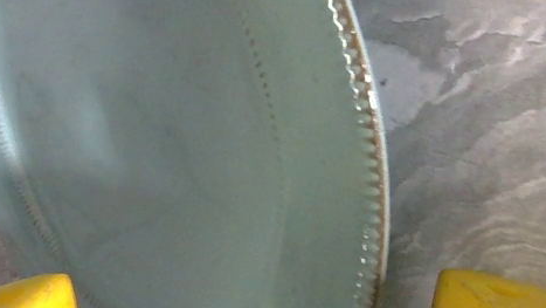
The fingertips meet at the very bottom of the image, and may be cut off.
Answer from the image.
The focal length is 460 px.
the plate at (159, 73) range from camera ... 14.6 cm
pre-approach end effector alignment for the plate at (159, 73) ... left by 3.0 cm and up by 2.3 cm
